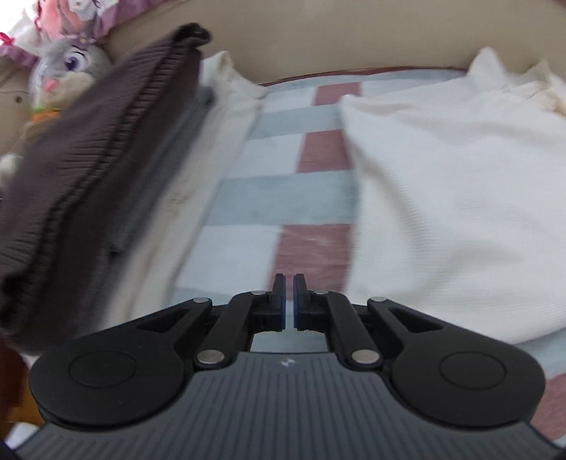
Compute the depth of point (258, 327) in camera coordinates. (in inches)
3.9
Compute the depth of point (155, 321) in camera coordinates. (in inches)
3.2
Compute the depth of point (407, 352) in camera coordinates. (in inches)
2.4
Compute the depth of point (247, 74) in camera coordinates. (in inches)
17.9
